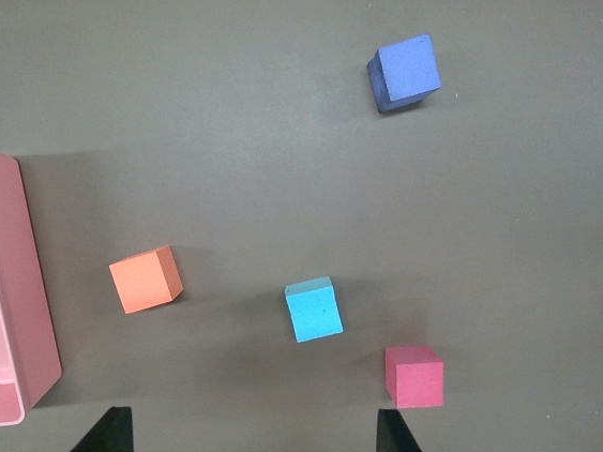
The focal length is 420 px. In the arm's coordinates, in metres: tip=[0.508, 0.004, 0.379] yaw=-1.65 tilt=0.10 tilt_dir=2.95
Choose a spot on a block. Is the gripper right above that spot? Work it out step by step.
Block: pixel (402, 69)
Going straight down, the gripper lands at: (278, 255)
Offset right in the picture ≈ 0.143 m
Offset up in the picture ≈ 0.213 m
Picture right, in the arm's axes = (cos(yaw), sin(yaw)) = (cos(-1.65), sin(-1.65)) = (-0.079, -0.997)
Picture up, in the arm's axes = (-sin(yaw), cos(yaw)) = (0.997, -0.079)
Move = offset right · picture right + offset up · picture up = 0.143 · (-0.079, -0.997) + 0.213 · (0.997, -0.079) = (0.201, -0.159) m
New position = tip + move = (0.508, 0.004) + (0.201, -0.159) = (0.709, -0.155) m
Distance to move = √(0.201² + (-0.159)²) = 0.256 m
Lined up (within 0.02 m)? 0.256 ≥ 0.02, so no
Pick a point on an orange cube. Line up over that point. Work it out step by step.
Orange cube: pixel (147, 281)
Going straight down, the gripper lands at: (278, 255)
Offset right in the picture ≈ -0.154 m
Offset up in the picture ≈ -0.017 m
Picture right, in the arm's axes = (cos(yaw), sin(yaw)) = (cos(-1.65), sin(-1.65)) = (-0.079, -0.997)
Picture up, in the arm's axes = (-sin(yaw), cos(yaw)) = (0.997, -0.079)
Move = offset right · picture right + offset up · picture up = -0.154 · (-0.079, -0.997) + (-0.017) · (0.997, -0.079) = (-0.005, 0.155) m
New position = tip + move = (0.508, 0.004) + (-0.005, 0.155) = (0.503, 0.159) m
Distance to move = √((-0.005)² + 0.155²) = 0.155 m
Lined up to begin with (within 0.02 m)? 0.155 ≥ 0.02, so no
